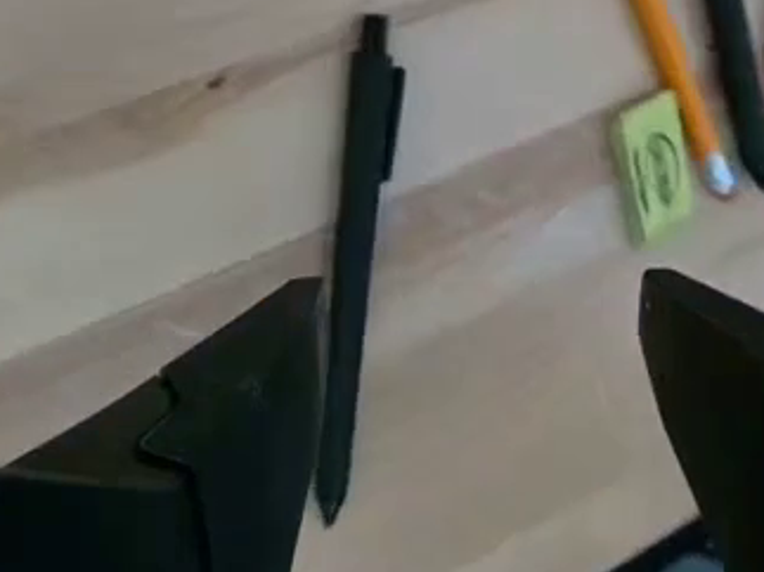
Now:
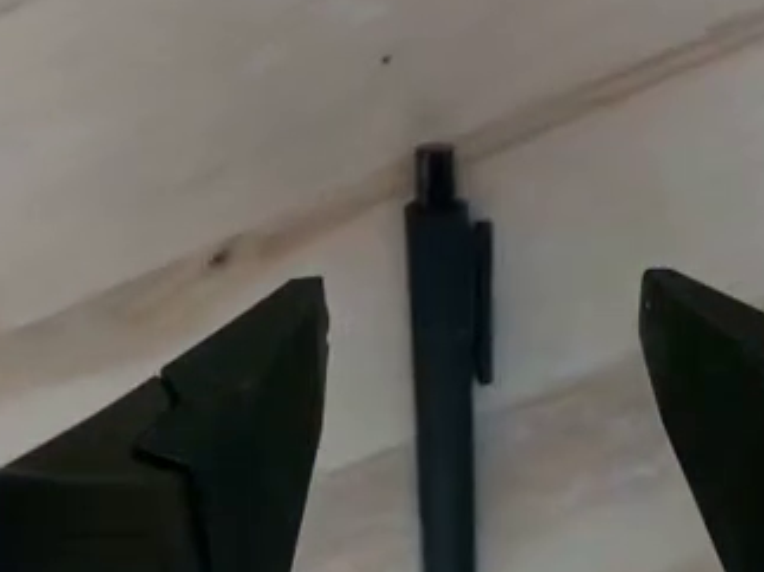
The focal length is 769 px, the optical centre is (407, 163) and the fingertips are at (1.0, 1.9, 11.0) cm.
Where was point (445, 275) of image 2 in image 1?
[372, 104]
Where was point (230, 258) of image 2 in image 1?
[224, 84]
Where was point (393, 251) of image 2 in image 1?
[338, 84]
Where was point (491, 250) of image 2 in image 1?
[402, 88]
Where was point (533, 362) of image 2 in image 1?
[414, 166]
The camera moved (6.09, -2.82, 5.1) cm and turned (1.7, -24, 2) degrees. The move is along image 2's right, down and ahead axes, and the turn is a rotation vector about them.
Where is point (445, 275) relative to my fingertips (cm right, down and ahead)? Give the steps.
Same point in image 1: (372, 104)
Lens distortion: small
Without the rotation = (372, 104) rotated by (-1.7, 24, -2) degrees = (706, 119)
Parallax in x = 706 - 445 = 261 px
Pixels from centre = 706 - 407 = 299 px
Depth = (focal length * move right - pixels from centre * move ahead) / parallax = (769 * 6.09 - 299 * 5.1) / 261 = (4683.21 - 1524.9) / 261 = 3158.31 / 261 = 12.1 cm
Right of the camera = (x - centre x) * depth / focal length = (445 - 407) * 12.1 / 769 = 0.6 cm
Down from the camera = (y - centre y) * depth / focal length = (275 - 163) * 12.1 / 769 = 1.8 cm
From the fingertips = (right, down, depth) - fingertips = (0.6, 1.8, 12.1) - (1.0, 1.9, 11.0) = (-0.4, -0.1, 1.1) cm
Between the fingers? maybe
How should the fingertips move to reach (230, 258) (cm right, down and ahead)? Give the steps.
Same point in image 1: (224, 84)
Lens distortion: small
Without the rotation = (224, 84) rotated by (-1.7, 24, -2) degrees = (549, 109)
Parallax in x = 549 - 230 = 319 px
Pixels from centre = 549 - 407 = 142 px
Depth = (focal length * move right - pixels from centre * move ahead) / parallax = (769 * 6.09 - 142 * 5.1) / 319 = (4683.21 - 724.2) / 319 = 3959.01 / 319 = 12.4 cm
Right of the camera = (x - centre x) * depth / focal length = (230 - 407) * 12.4 / 769 = -2.9 cm
Down from the camera = (y - centre y) * depth / focal length = (258 - 163) * 12.4 / 769 = 1.5 cm
From the fingertips = (right, down, depth) - fingertips = (-2.9, 1.5, 12.4) - (1.0, 1.9, 11.0) = (-3.9, -0.4, 1.4) cm
Between the fingers? maybe
